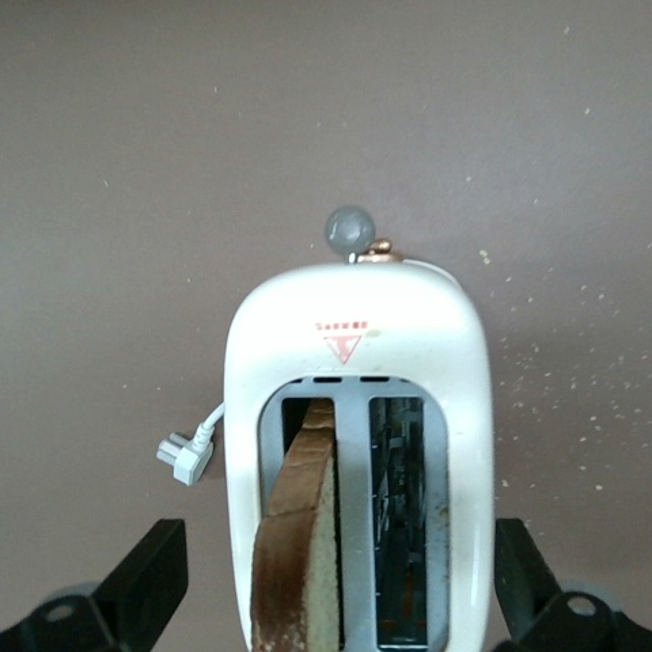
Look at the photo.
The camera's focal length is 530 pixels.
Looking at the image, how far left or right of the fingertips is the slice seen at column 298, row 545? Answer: 2 centimetres to the left.
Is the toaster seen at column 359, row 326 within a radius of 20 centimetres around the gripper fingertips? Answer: Yes.
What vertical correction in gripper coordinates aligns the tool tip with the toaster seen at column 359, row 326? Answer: 6 centimetres up.
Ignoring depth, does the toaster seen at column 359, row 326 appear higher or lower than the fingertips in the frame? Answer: Higher.
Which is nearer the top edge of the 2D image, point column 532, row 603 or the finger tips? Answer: The finger tips.
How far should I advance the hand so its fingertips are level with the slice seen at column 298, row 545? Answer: Around 2 centimetres.
